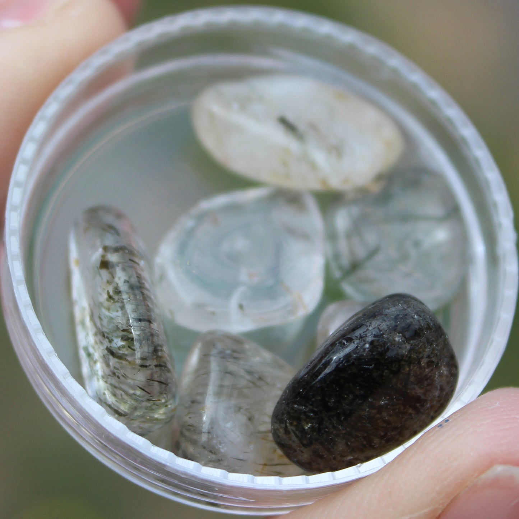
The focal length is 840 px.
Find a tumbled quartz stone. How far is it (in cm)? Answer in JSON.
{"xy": [119, 323], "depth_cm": 6.0}
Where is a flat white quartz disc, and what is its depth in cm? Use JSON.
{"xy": [295, 131], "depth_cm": 7.4}
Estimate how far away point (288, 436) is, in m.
0.060
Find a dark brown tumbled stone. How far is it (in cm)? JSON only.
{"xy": [367, 387], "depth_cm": 5.8}
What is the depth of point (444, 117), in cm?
7.7
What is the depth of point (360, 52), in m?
0.079
